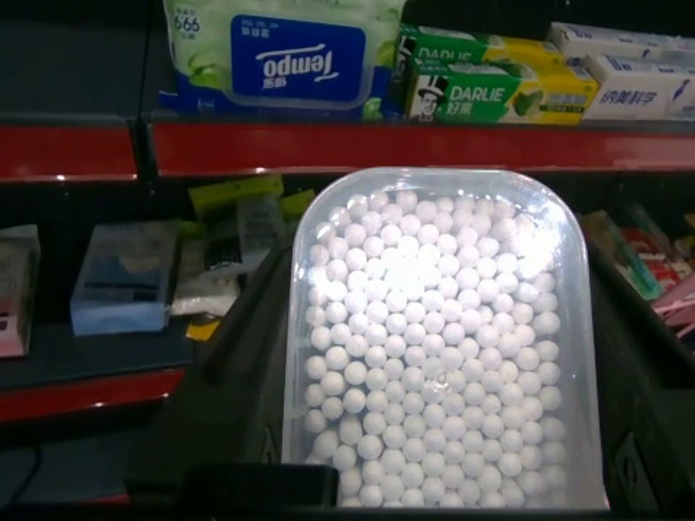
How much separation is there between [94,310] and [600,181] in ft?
3.112

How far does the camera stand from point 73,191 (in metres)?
0.785

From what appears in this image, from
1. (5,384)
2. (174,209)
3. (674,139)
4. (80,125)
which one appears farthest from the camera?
(174,209)

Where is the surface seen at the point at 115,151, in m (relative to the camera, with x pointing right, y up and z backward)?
(-0.175, 0.083, -0.376)

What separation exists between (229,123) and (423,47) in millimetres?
186

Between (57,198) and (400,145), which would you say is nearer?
(400,145)

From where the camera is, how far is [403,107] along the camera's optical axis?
1.355 feet

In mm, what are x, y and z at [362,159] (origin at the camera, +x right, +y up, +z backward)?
(13, 87, -413)

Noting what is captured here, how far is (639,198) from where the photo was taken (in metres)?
1.016

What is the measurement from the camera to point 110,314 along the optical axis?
2.243ft

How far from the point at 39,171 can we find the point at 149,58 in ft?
0.444

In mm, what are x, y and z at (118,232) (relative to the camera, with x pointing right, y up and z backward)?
(-352, 43, -766)

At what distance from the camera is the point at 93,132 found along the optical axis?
36.7 centimetres

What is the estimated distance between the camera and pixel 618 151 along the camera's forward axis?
0.476 metres

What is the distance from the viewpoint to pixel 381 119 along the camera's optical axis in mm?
401

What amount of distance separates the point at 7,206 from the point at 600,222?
106.3cm

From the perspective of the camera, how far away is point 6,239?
74.4 centimetres

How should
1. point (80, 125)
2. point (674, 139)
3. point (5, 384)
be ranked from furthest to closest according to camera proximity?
point (5, 384), point (674, 139), point (80, 125)

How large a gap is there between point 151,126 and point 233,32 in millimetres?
97

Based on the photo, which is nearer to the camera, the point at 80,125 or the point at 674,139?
the point at 80,125

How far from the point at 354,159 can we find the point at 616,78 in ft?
0.897

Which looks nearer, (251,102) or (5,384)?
(251,102)

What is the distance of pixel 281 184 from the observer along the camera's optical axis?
0.838 metres
